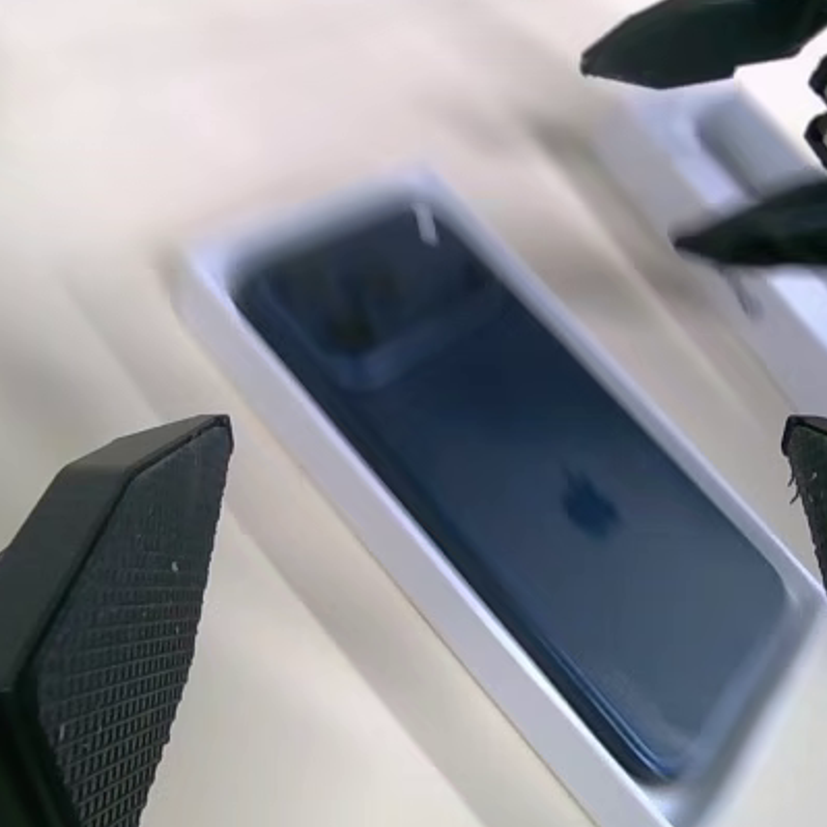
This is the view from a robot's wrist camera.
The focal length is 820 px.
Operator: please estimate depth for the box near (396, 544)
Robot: 18.5 cm.
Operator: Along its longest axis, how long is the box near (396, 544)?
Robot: 17.6 cm.
